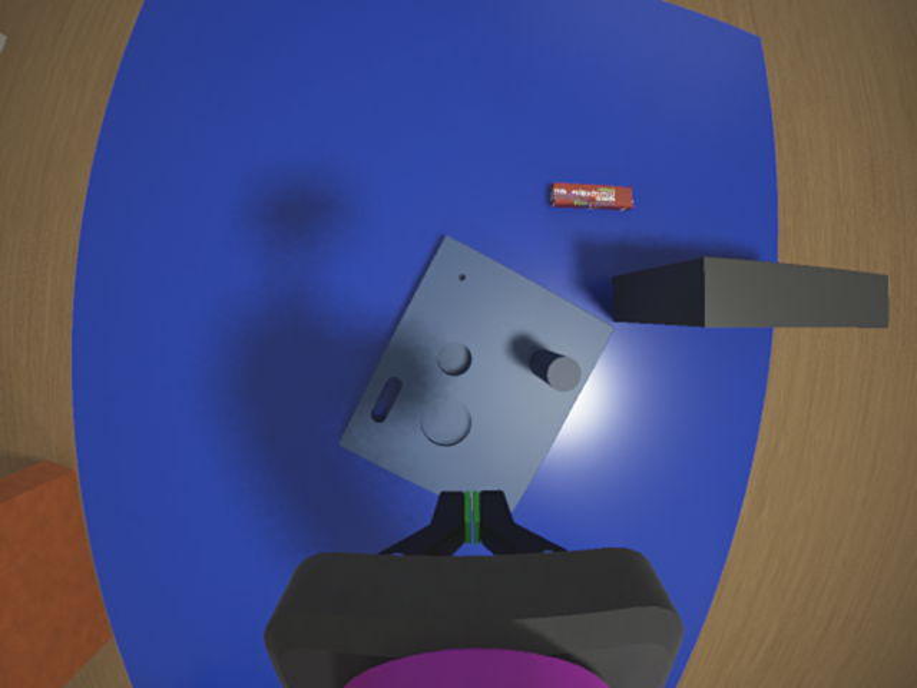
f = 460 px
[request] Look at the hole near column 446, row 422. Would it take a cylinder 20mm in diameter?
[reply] yes
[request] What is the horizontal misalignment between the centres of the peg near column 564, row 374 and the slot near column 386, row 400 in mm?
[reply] approx. 105mm
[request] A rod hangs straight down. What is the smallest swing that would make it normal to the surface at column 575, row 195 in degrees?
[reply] approx. 1 deg
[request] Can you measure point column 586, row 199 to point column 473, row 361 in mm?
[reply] approx. 133mm
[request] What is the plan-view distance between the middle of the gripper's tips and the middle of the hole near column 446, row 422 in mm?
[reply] approx. 10mm
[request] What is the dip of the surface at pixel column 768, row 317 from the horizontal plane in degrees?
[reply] approx. 0 deg
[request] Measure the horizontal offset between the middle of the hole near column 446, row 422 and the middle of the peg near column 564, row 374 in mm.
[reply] approx. 74mm
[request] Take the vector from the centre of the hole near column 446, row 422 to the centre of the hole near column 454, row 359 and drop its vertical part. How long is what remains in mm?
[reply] approx. 42mm
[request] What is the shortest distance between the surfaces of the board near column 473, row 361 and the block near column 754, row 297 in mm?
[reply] approx. 5mm
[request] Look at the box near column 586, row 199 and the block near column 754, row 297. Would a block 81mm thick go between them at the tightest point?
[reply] no
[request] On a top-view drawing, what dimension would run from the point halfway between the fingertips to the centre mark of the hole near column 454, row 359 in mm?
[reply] approx. 39mm
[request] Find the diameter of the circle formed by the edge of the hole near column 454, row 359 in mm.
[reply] approx. 22mm
